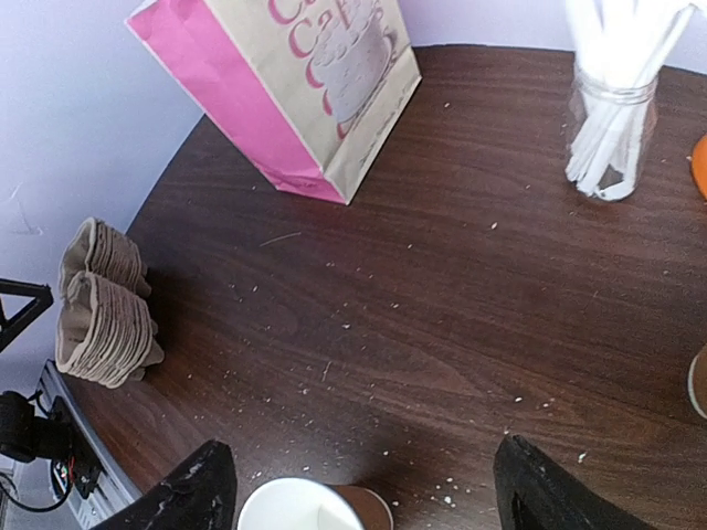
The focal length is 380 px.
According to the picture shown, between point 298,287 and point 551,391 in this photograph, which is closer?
point 551,391

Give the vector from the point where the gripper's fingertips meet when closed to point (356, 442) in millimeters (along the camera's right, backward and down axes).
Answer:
(-4, -187, 91)

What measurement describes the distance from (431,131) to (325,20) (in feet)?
0.590

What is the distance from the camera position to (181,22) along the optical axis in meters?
0.220

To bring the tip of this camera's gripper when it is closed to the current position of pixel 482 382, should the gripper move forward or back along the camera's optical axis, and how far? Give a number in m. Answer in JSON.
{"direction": "forward", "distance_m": 0.172}

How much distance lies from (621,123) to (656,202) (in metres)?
0.107

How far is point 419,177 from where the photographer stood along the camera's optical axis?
37.6 cm

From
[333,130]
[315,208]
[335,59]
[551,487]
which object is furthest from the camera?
[315,208]

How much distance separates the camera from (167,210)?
1.798 ft

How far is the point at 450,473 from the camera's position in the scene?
0.241 meters

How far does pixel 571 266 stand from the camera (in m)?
0.274

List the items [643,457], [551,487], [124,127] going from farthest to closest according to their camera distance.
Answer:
[124,127]
[643,457]
[551,487]

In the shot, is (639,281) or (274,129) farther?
(274,129)

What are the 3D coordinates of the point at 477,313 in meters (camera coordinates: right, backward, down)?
(0.096, -0.290, 0.041)

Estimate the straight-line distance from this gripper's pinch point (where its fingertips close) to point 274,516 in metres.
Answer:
0.144

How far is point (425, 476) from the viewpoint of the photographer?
0.247m

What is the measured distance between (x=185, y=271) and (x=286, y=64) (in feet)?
1.020

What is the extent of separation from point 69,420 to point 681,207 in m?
0.811

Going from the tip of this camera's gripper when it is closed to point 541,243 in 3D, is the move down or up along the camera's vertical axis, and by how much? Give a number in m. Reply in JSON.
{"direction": "up", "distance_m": 0.071}

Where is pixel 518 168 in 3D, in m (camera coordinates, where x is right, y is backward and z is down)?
(0.155, -0.334, -0.091)

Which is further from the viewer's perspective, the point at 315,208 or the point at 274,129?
the point at 315,208

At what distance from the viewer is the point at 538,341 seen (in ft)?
0.854

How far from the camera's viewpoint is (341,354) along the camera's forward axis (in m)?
0.320

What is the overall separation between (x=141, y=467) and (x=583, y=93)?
22.39 inches

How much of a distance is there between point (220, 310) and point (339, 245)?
156mm

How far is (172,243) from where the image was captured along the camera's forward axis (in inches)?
19.62

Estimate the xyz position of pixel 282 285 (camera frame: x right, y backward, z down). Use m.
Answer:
(-0.079, -0.382, 0.024)
